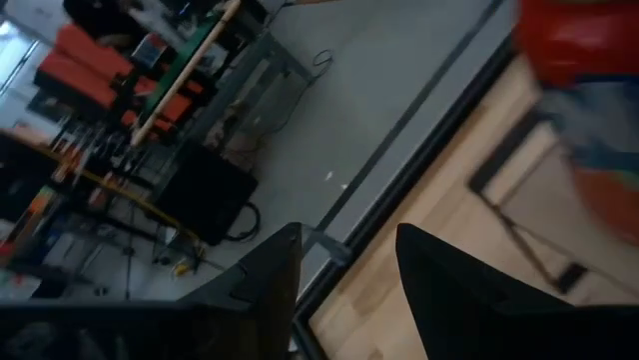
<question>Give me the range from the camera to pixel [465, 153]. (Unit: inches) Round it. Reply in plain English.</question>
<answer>The distance from the camera to pixel [465, 153] is 15 in.</answer>
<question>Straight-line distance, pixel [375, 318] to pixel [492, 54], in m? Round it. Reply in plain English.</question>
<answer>Pixel [375, 318] and pixel [492, 54] are 0.35 m apart.</answer>
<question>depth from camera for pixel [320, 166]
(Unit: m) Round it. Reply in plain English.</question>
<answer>Pixel [320, 166] appears at a camera distance of 2.06 m.</answer>
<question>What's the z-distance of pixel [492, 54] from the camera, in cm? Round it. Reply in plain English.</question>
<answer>The camera sees pixel [492, 54] at a depth of 41 cm.</answer>
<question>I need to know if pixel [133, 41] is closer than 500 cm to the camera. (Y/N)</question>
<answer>Y</answer>
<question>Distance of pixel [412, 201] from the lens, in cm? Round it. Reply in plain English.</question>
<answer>Pixel [412, 201] sits 40 cm from the camera.</answer>
